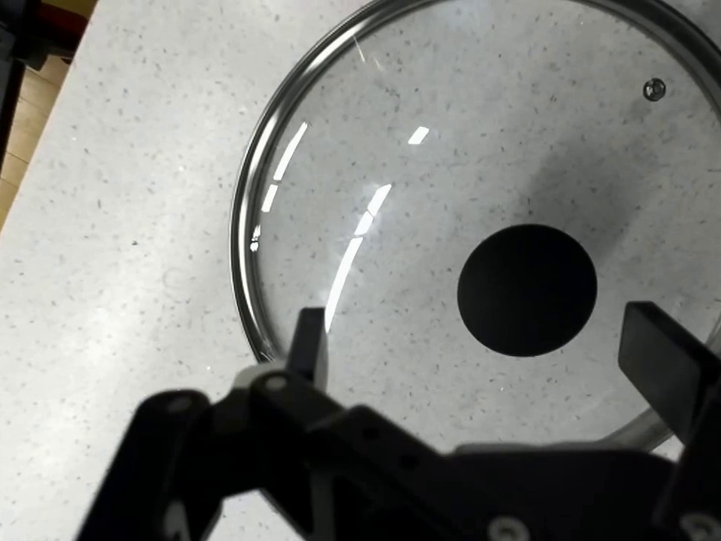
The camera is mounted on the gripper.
- Estimate the distance that separates the surface at x=46, y=304 and the black knob at x=526, y=290.
[A] 12.7 cm
[B] 6.3 cm
[C] 25.7 cm
- [C]
- In this picture, how far from the camera is the black knob at x=526, y=290?
[A] 45.7 cm
[B] 22.7 cm
- [B]
- Which one is more in the foreground, the surface at x=414, y=486 or the surface at x=483, y=225?
[A] the surface at x=414, y=486
[B] the surface at x=483, y=225
- [A]
- Quick one: the surface at x=46, y=304 nearer the lens than the surface at x=511, y=312?
[A] No
[B] Yes
- [A]
- What's the 3D distance the surface at x=1, y=503 to the surface at x=483, y=225?
[A] 33.5 cm
[B] 58.4 cm
- [A]
- Looking at this photo, what's the depth of the surface at x=160, y=286?
[A] 14.1 cm
[B] 30.2 cm
- [B]
- Tell me the distance from the viewpoint to the surface at x=252, y=113.
[A] 55.4 cm
[B] 27.7 cm
- [B]
